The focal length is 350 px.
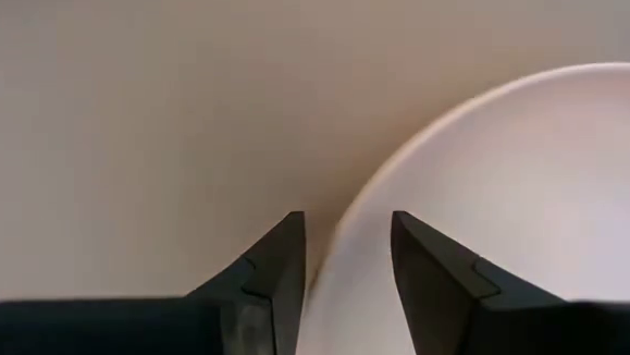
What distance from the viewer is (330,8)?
0.112 meters

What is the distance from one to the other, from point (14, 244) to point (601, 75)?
200mm

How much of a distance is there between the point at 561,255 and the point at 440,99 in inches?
2.91

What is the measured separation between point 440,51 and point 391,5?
2.2 cm

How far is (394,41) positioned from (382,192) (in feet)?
0.163

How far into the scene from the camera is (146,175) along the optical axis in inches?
4.45

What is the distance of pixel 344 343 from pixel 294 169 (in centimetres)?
6.2

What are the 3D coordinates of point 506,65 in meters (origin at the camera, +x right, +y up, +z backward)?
(0.066, 0.038, -0.118)

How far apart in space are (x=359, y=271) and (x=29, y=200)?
10.8 cm

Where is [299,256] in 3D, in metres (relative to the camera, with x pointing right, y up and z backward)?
(-0.003, -0.018, -0.082)

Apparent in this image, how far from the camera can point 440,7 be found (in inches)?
4.50

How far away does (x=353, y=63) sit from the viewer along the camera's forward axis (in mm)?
114

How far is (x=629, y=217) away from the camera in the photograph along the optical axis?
0.128 meters

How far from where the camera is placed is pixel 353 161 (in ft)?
0.386

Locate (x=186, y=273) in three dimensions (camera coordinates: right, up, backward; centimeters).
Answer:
(-4.3, -3.2, -11.7)

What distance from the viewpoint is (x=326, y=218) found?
0.119 metres

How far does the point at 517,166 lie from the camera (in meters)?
0.122

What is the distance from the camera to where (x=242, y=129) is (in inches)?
4.47
